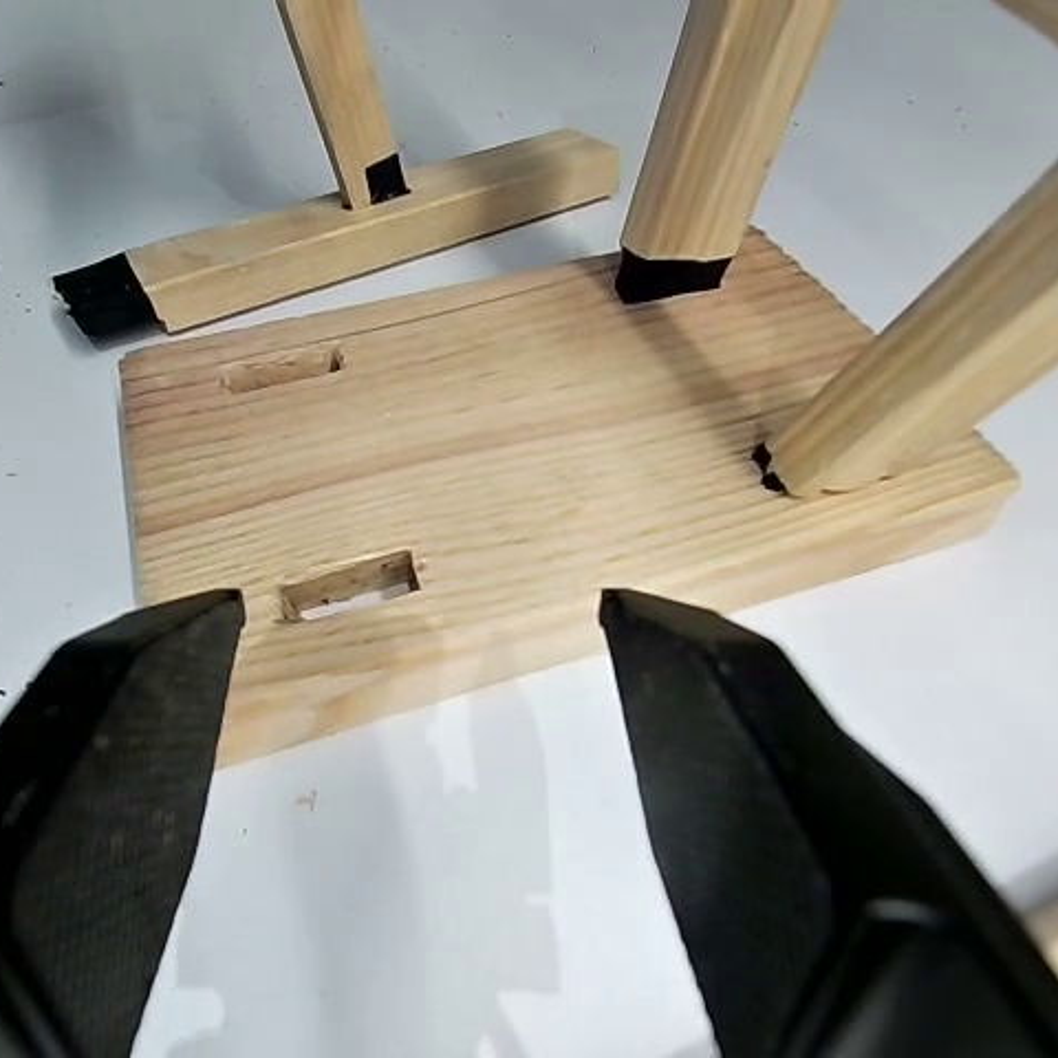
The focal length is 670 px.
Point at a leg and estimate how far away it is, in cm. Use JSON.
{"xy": [748, 54], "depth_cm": 17.1}
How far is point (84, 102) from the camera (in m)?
0.356
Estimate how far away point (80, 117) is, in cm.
34.6
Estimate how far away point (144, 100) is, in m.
0.355
